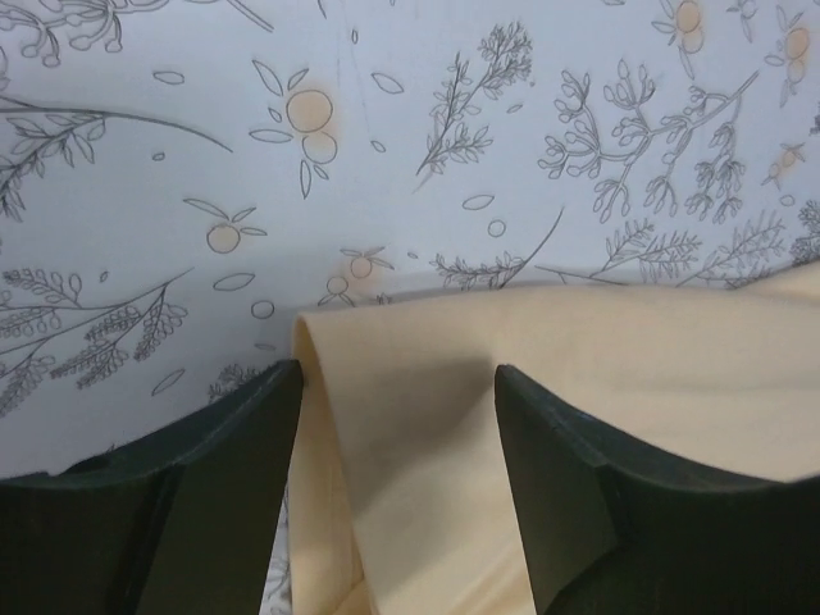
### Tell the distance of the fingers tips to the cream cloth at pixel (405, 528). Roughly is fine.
approx. 5 cm

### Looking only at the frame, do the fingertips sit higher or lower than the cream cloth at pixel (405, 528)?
higher

